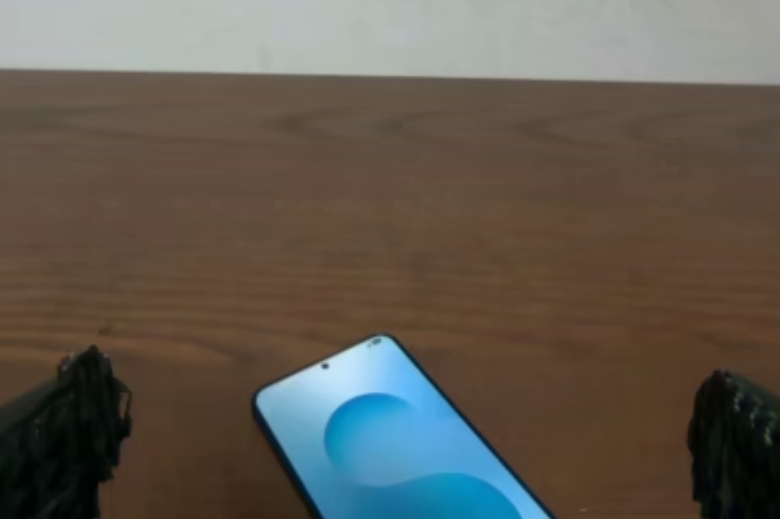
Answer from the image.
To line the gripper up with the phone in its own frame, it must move 5.9 inches down.
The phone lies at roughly 10.3 inches from the camera.
